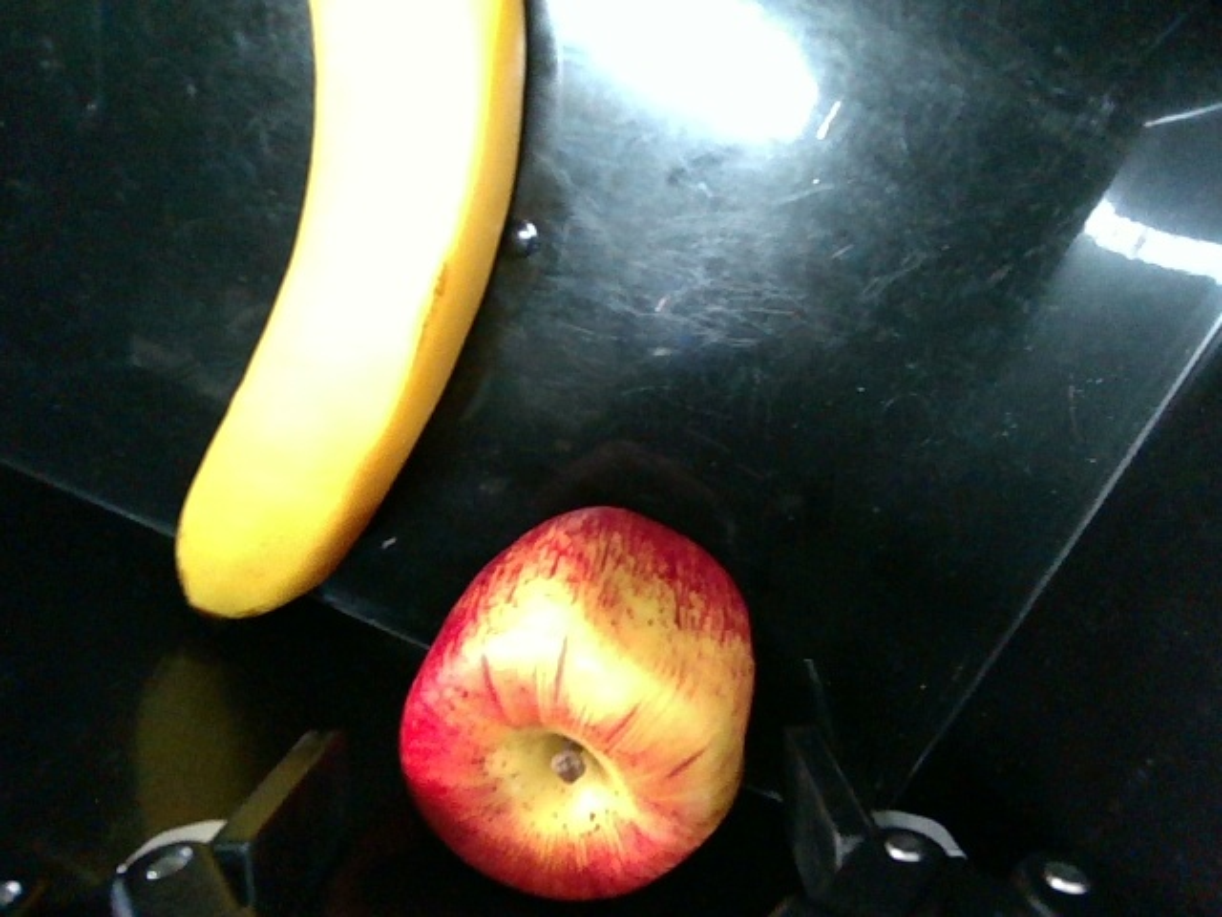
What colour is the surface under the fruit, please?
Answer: Black
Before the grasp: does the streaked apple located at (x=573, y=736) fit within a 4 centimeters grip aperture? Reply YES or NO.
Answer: NO
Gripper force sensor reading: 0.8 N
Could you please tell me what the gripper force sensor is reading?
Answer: 0.8 N
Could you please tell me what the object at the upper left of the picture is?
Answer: A banana
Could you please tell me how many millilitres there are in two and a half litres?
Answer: 2,500 millilitres
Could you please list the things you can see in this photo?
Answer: A banana, a red and yellow apple, and parts of a gripper are in view on a shiny black surface.
